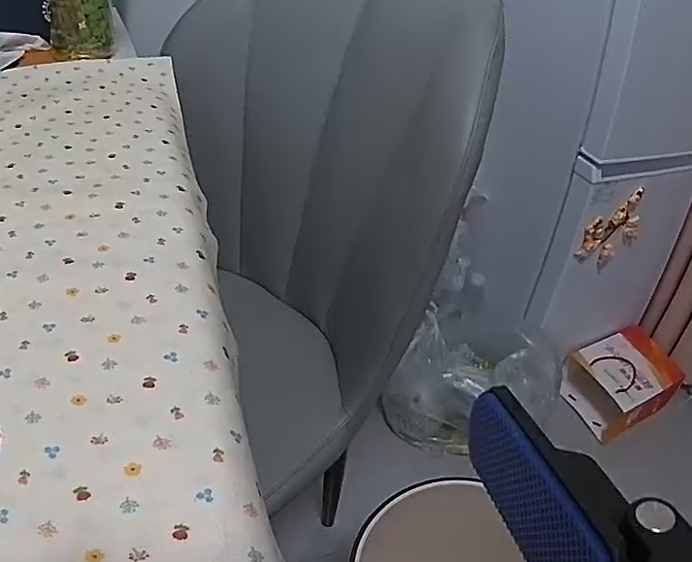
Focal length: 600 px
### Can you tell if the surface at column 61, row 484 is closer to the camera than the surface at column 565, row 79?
yes

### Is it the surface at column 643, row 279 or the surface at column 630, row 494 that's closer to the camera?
surface at column 630, row 494

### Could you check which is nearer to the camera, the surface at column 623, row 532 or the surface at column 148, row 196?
surface at column 623, row 532

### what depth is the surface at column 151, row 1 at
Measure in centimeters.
105

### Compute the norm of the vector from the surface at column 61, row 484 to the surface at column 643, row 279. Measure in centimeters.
139

